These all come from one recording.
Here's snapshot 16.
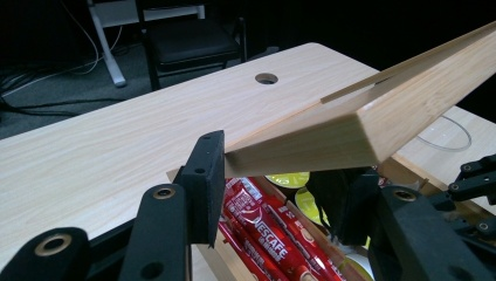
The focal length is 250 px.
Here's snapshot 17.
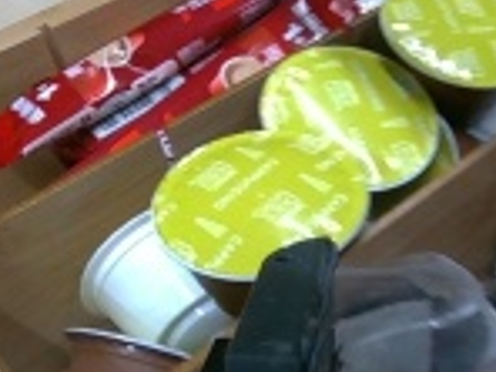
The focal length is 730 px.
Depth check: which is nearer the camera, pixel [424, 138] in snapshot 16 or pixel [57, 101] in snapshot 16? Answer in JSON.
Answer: {"result": "pixel [424, 138] in snapshot 16"}
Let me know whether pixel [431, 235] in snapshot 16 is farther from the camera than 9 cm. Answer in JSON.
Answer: {"result": false}
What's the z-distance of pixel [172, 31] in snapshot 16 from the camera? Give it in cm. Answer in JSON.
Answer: {"result_cm": 126.6}
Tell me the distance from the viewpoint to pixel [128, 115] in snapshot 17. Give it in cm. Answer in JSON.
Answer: {"result_cm": 23.3}
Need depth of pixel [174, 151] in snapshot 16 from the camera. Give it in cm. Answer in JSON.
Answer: {"result_cm": 38.2}
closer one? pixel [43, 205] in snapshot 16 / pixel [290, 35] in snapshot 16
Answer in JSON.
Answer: {"result": "pixel [43, 205] in snapshot 16"}
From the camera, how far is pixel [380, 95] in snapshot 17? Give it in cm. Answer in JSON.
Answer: {"result_cm": 21.8}
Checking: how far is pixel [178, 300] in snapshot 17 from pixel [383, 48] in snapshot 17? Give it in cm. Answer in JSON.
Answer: {"result_cm": 10.7}
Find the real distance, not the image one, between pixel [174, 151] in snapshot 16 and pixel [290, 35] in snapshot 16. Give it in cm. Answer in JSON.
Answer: {"result_cm": 121.4}
